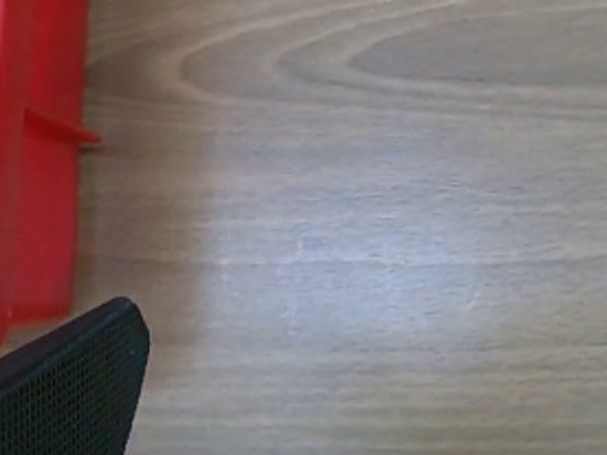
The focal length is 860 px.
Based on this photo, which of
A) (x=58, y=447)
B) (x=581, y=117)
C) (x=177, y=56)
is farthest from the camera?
(x=177, y=56)

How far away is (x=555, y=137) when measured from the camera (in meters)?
0.260

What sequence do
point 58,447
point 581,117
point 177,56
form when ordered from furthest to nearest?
point 177,56
point 581,117
point 58,447

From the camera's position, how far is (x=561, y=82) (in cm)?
26.1

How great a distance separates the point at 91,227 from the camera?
29.2 cm

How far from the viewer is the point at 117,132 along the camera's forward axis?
29.4cm

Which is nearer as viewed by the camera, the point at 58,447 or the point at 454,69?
the point at 58,447

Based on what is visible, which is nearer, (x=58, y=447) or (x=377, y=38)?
(x=58, y=447)

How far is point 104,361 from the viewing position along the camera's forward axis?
13.6 cm

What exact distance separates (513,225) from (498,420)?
5.9 cm

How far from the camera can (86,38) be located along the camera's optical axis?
0.976ft

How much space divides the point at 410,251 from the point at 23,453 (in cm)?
17.1

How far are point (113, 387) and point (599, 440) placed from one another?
16.3 centimetres

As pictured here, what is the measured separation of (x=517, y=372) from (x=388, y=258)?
53 millimetres

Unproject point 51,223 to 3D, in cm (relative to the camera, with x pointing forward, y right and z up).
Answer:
(26.8, -7.4, 0.1)

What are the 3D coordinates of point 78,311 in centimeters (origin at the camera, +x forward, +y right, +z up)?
(29.0, -7.2, -2.7)

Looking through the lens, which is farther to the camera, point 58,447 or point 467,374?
point 467,374

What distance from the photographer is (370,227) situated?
0.270 meters

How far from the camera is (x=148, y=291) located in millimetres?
285

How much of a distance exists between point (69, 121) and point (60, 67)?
23 mm

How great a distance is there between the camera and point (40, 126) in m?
0.255

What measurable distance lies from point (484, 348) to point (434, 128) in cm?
7.0

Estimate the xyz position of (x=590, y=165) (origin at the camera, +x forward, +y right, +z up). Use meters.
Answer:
(0.256, 0.088, 0.019)
